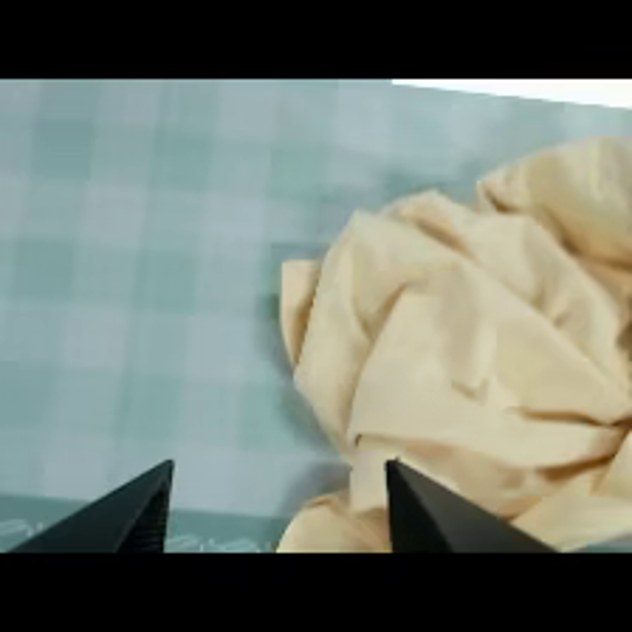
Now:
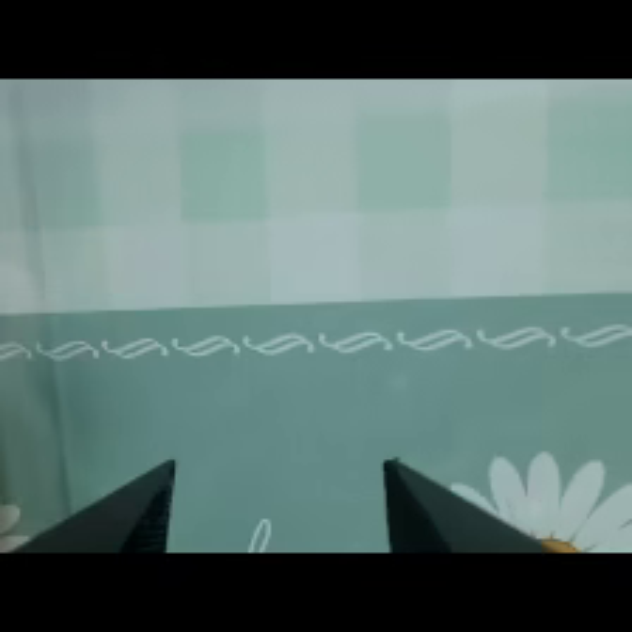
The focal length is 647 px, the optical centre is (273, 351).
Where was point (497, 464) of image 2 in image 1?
out of view
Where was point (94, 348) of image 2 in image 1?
hidden
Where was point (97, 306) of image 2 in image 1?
hidden
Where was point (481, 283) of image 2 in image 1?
hidden
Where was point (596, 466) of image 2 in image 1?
out of view
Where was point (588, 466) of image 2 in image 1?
out of view
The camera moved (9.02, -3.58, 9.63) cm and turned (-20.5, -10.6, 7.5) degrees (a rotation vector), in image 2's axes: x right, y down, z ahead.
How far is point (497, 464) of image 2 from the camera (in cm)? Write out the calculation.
In image 1: out of view, so can't triangulate
Depth ≈ 29.8 cm
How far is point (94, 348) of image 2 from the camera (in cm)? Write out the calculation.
In image 1: hidden, so can't triangulate
Depth ≈ 32.3 cm
